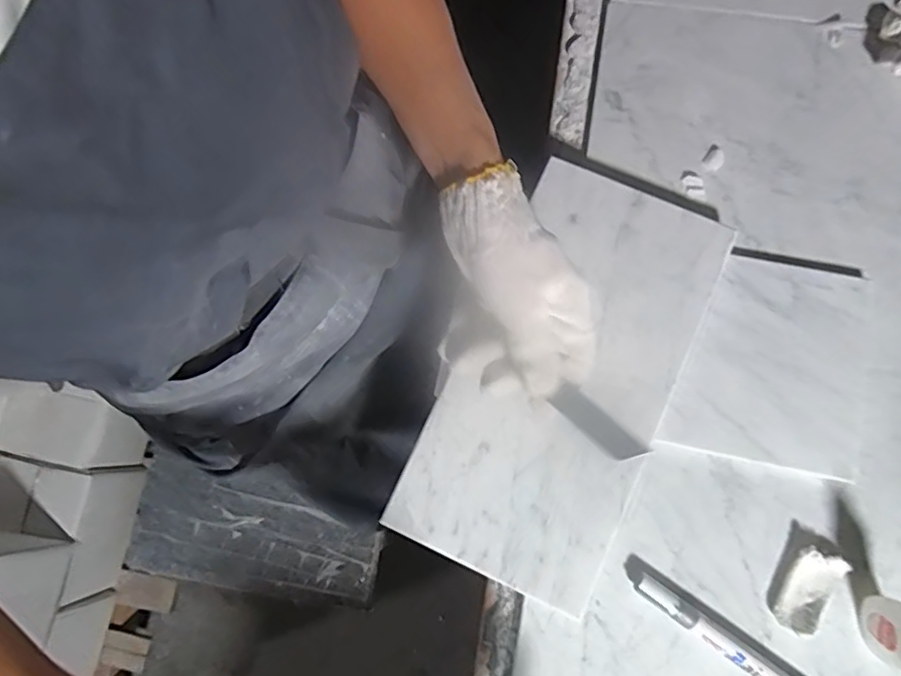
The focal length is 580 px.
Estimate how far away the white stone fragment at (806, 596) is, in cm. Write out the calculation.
Edge pixels: (839, 555), (794, 632)
Physical size: about 6.1 cm
Apparent size = sqrt((839 - 794)^2 + (632 - 555)^2) = 89 px
Depth = focal length * physical size / apparent size = 580 * 6.1 / 89 = 39.8 cm
